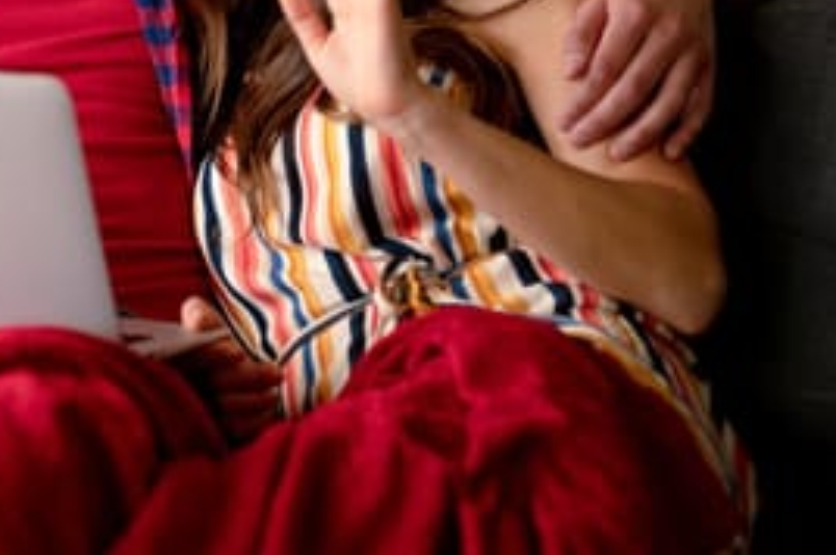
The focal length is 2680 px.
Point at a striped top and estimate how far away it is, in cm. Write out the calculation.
Location: (400, 263)
Endpoints: (194, 194), (743, 456)
Size in the image = sqrt((743 - 194)^2 + (456 - 194)^2) = 608 px
Actual size: about 43.1 cm
Distance from the camera = focal length * actual size / size in the image = 2680 * 43.1 / 608 = 190.0 cm
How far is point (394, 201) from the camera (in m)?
1.89
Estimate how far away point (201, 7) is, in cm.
207.9
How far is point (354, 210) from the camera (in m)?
1.90
